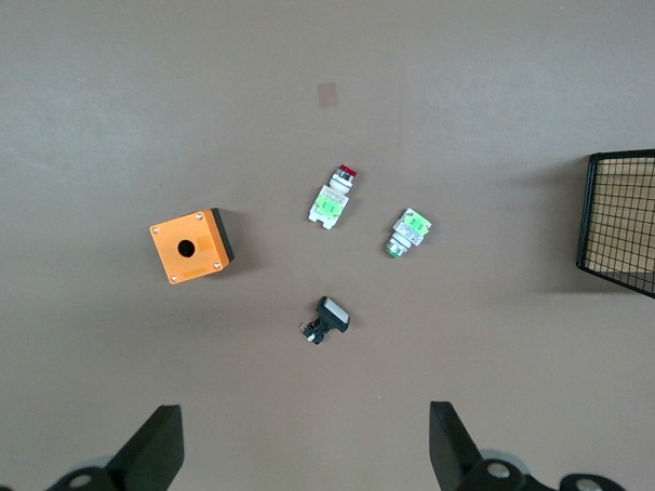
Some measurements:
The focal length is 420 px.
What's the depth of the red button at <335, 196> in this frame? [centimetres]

54.1 cm

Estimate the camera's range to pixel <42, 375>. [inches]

24.6 in

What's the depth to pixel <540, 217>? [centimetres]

56.8 cm

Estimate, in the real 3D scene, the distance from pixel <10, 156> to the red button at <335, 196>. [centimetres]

44.1 cm

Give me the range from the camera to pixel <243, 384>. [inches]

24.5 in

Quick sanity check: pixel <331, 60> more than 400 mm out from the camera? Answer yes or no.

yes

